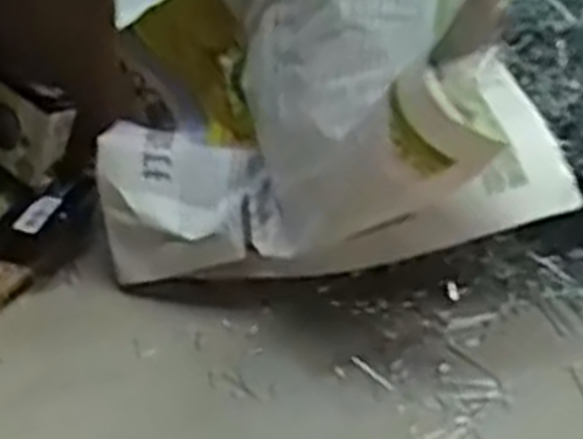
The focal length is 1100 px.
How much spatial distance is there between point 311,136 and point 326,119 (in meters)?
0.014

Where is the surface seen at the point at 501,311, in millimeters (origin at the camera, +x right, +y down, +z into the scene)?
(114, 50, 599)

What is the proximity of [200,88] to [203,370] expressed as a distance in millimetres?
155

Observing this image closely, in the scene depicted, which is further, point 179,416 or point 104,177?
point 104,177

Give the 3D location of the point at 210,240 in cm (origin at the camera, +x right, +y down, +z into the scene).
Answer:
(-4.1, 1.1, 55.8)

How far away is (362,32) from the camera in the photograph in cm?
50.2

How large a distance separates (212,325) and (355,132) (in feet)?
0.499

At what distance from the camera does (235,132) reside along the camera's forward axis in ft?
1.975

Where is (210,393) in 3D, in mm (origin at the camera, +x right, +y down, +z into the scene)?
(-40, 86, 537)

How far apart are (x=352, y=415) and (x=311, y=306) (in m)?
0.081

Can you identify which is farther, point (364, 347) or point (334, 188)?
point (364, 347)

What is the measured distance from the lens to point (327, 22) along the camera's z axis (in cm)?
51.7

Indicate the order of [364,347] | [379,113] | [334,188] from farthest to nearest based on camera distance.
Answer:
[364,347] → [334,188] → [379,113]

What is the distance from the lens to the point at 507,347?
0.575m

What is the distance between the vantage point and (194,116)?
0.621 metres

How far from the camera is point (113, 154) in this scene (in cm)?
57.8

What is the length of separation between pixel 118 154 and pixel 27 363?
0.391 feet

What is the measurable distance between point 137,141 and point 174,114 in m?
0.050

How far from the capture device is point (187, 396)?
0.534 m

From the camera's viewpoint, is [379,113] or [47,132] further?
[47,132]

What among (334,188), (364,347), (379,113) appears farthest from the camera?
(364,347)

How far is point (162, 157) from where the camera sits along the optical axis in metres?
0.581

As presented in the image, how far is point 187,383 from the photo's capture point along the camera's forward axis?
54.2 centimetres
